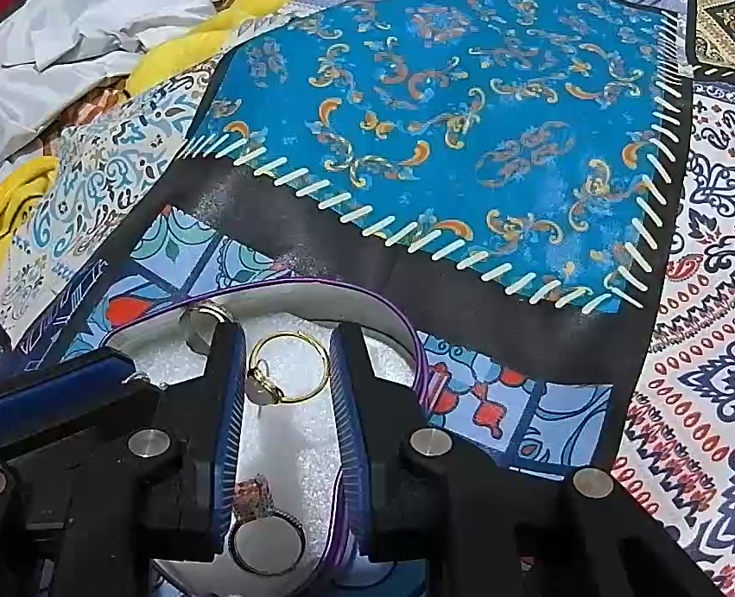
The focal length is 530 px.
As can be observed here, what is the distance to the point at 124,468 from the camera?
2.85 inches

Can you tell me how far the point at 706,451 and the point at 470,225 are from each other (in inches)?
4.83

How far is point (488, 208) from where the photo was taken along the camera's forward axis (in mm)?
207

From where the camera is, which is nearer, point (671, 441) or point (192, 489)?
point (192, 489)

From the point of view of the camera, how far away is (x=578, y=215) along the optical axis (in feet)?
0.644

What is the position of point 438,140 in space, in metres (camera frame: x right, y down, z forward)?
(0.032, -0.067, 0.224)

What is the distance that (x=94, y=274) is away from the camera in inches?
7.90

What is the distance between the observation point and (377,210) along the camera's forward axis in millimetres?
210

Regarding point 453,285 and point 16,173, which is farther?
point 16,173

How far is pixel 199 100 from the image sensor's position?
24.8 cm

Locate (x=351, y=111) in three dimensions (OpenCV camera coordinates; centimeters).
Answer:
(-0.6, -8.3, 22.6)

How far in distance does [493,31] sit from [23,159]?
549 mm

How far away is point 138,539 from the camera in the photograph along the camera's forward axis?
0.063 meters

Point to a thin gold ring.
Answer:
(272, 381)

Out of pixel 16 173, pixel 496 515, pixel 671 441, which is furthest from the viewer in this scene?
pixel 16 173

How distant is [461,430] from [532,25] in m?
0.222

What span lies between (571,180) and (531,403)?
9.1 centimetres

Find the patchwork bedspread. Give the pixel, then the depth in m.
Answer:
[452, 124], 0.225 m

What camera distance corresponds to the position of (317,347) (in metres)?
0.160
